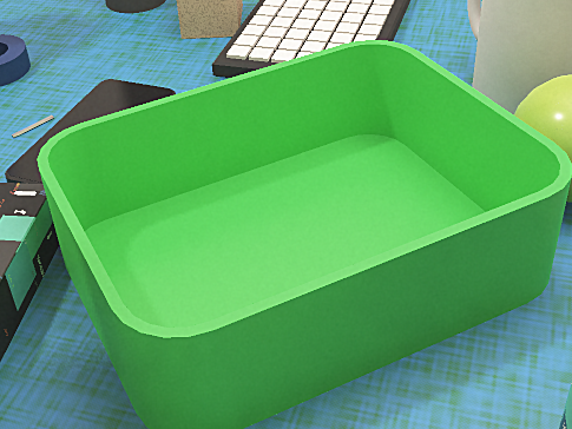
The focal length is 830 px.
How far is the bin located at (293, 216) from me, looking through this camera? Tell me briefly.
About 52.9 centimetres.

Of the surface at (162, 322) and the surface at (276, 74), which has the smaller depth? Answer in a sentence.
That would be the surface at (162, 322).

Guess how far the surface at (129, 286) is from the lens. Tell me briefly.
Estimated at 48.3 centimetres.

